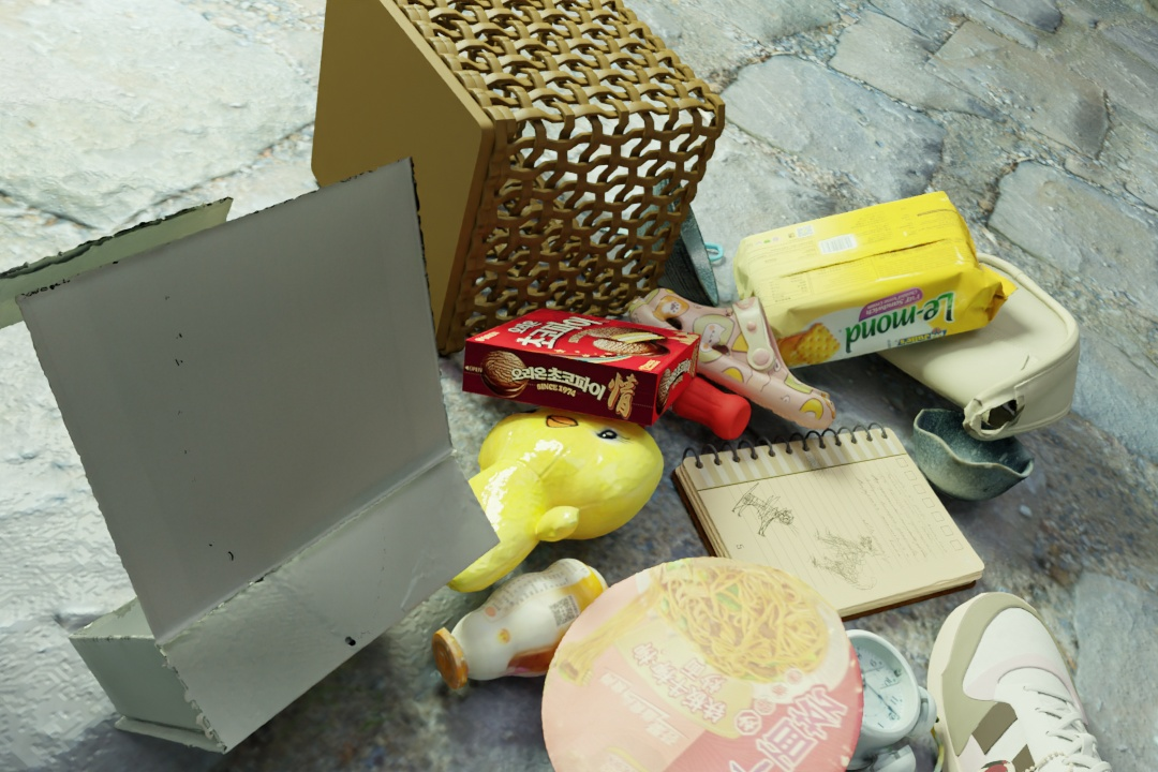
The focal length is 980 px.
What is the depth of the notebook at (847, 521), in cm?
78.8
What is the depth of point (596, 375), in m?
0.703
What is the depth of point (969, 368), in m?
0.868
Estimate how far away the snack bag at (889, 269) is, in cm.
91.7
